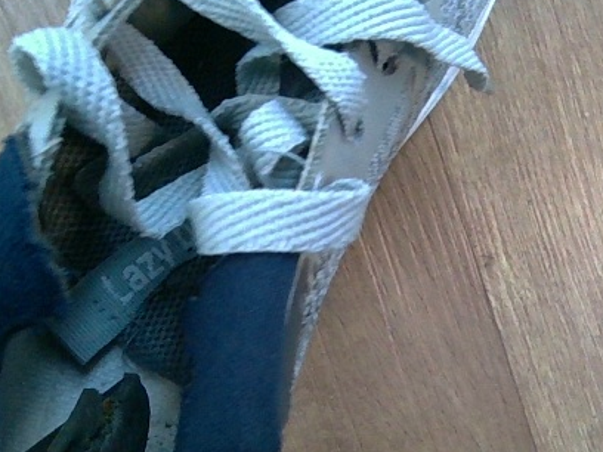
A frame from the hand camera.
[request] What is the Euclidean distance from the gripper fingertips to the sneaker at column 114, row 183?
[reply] Roughly 55 mm.
